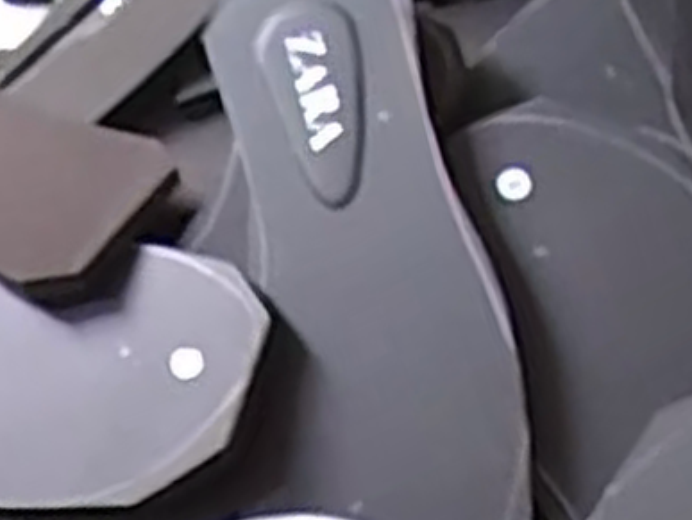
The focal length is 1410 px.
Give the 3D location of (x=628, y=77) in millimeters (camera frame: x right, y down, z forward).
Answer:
(103, -67, 524)

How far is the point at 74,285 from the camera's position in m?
0.504

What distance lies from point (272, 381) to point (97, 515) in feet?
0.246

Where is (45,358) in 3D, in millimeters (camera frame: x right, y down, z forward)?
(-109, 36, 506)

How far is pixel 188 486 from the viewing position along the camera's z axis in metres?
0.468

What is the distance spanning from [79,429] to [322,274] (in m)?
0.100

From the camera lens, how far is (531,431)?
460 mm

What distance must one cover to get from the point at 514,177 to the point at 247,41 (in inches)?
4.46

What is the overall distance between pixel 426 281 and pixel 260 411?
2.81 inches

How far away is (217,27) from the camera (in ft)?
1.762

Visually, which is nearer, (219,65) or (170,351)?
(170,351)

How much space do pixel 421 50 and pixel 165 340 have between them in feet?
0.456

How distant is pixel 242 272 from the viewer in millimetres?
497

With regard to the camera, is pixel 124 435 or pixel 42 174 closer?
pixel 124 435

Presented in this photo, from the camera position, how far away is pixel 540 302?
19.25 inches

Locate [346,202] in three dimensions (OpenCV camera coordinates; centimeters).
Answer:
(0.0, -2.0, 49.6)

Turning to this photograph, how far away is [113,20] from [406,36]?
0.158m

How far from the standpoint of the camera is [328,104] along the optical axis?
0.509 meters

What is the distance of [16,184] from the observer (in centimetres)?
54.0

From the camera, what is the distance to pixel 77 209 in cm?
52.0
